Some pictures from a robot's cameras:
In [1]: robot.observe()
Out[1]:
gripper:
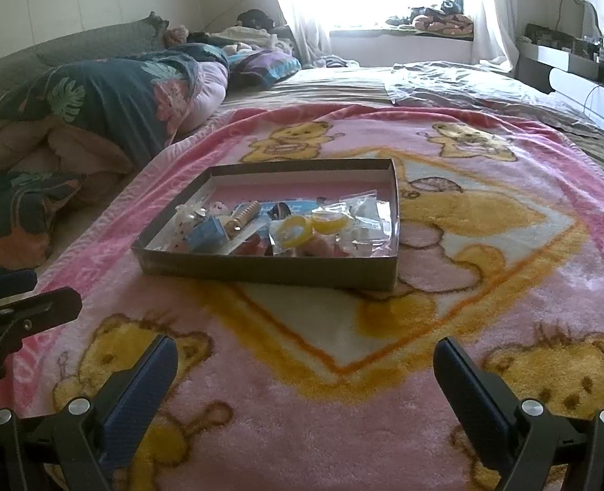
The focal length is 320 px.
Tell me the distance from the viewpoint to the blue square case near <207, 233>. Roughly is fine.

Close to 34 centimetres.

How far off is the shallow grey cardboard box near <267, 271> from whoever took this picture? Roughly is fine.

The camera is 30 centimetres from the shallow grey cardboard box near <267, 271>.

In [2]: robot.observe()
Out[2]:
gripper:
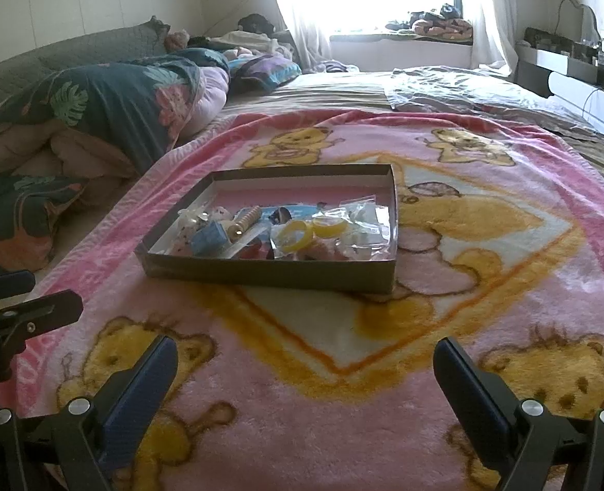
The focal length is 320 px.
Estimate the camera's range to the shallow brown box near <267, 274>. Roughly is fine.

Its depth is about 31 centimetres.

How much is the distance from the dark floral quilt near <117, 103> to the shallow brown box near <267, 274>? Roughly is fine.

I get 51 centimetres.

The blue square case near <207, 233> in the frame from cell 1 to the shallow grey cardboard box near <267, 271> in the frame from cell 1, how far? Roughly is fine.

Close to 9 centimetres.

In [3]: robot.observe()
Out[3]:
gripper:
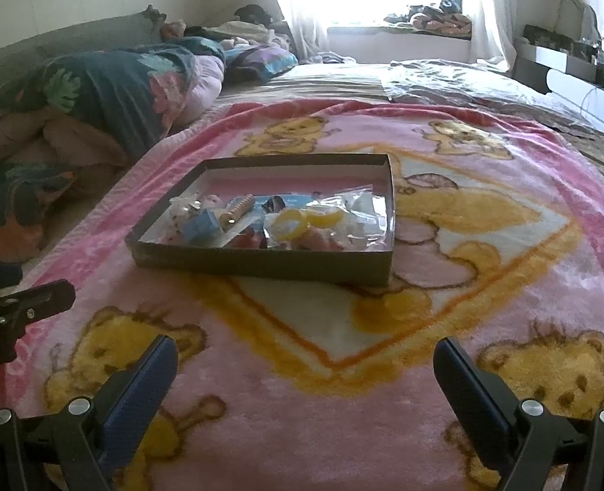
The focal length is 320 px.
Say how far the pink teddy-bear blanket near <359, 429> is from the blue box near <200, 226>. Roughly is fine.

approx 26 centimetres

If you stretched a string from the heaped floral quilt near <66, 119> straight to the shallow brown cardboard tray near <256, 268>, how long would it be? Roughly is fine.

approx 55 centimetres

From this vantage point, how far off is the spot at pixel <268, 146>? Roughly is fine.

Somewhere near 61 centimetres.

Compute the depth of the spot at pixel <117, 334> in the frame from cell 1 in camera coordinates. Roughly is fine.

The depth is 28 centimetres.

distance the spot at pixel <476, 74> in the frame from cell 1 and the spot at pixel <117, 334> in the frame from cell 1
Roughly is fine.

Around 177 centimetres.

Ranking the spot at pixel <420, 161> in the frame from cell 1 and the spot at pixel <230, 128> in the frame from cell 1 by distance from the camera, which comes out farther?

I'd go with the spot at pixel <230, 128> in the frame from cell 1.

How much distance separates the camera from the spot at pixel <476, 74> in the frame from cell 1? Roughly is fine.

Estimated at 128 centimetres.

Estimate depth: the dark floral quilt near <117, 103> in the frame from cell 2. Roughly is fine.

Looks like 52 centimetres.

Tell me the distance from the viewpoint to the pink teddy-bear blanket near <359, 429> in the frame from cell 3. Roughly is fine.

I'd say 18 centimetres.

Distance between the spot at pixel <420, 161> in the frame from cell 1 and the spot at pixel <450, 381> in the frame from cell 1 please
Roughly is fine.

Roughly 48 centimetres in a straight line.

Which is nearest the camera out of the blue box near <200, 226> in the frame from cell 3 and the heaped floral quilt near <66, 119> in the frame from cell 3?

The blue box is the nearer one.

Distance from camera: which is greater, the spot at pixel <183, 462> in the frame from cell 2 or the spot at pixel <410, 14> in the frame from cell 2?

The spot at pixel <410, 14> in the frame from cell 2, it's more distant.

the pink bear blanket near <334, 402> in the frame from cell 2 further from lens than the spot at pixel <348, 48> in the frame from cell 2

No.

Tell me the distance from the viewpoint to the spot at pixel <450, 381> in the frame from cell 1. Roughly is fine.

The spot at pixel <450, 381> in the frame from cell 1 sits about 10 centimetres away.

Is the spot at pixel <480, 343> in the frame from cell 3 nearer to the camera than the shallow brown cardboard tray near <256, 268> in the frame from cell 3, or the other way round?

The nearer one is the spot at pixel <480, 343> in the frame from cell 3.

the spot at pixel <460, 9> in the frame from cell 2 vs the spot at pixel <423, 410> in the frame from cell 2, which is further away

The spot at pixel <460, 9> in the frame from cell 2 sits farther back.

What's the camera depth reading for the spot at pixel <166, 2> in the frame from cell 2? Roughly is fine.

Roughly 184 centimetres.

